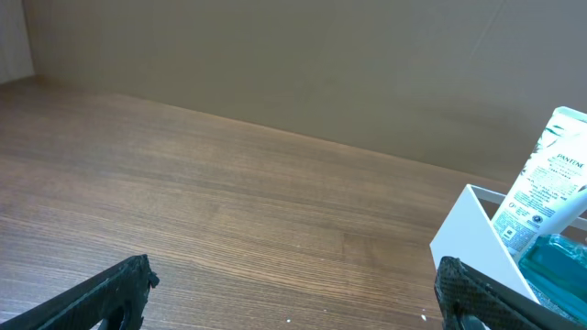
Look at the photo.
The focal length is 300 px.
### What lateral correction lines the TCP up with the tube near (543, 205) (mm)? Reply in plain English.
With respect to the gripper tips, the lateral displacement of the tube near (543, 205) is 252 mm right.

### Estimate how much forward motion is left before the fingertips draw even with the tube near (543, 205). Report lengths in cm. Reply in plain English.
Depth-wise, along the approach, the tube near (543, 205) lies in front of the fingers by 17.8 cm.

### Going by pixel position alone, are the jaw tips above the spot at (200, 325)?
Yes.

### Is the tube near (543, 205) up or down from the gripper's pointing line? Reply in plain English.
To aim directly at the tube near (543, 205), the end effector must shift, in its own frame, down.

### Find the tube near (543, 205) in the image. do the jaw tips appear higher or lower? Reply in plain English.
The jaw tips are lower in the image.

